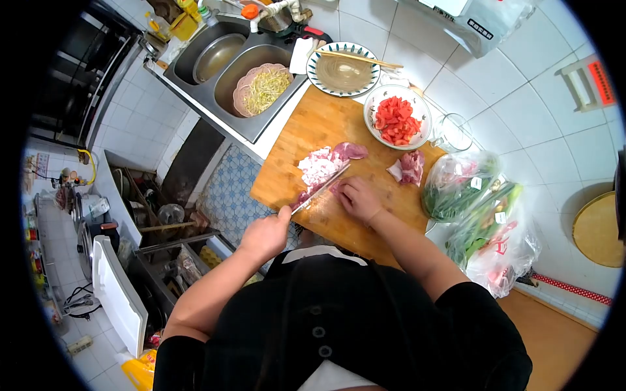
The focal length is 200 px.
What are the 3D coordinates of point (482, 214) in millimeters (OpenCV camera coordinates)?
(449, 56, 454)

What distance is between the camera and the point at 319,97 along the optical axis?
0.51m

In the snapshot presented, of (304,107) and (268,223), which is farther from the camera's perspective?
(304,107)

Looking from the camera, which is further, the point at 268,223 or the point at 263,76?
the point at 263,76

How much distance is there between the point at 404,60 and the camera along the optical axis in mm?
432

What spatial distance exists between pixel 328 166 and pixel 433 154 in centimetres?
29.2

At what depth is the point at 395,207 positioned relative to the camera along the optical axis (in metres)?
0.50

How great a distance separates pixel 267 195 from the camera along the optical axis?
20.42 inches

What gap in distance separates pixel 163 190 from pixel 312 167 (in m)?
1.54

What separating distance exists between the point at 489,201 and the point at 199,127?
174.0cm

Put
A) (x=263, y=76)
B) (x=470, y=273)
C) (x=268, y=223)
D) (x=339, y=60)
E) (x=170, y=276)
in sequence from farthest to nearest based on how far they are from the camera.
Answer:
(x=170, y=276)
(x=263, y=76)
(x=339, y=60)
(x=470, y=273)
(x=268, y=223)

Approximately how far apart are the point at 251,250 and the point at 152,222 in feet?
3.54

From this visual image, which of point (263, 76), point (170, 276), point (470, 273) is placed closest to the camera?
point (470, 273)

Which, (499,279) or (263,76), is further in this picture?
(263,76)

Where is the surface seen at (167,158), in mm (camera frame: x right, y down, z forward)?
(-1335, -311, 1267)

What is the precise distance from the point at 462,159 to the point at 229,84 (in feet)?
2.66

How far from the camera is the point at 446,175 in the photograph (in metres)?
0.46

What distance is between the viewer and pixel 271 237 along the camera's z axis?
345 mm

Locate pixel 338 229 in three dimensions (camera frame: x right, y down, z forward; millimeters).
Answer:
(28, 86, 510)

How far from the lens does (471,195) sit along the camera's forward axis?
1.461ft

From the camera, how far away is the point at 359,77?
1.601ft

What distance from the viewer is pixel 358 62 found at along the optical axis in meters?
0.48

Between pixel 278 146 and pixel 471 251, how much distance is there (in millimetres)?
611
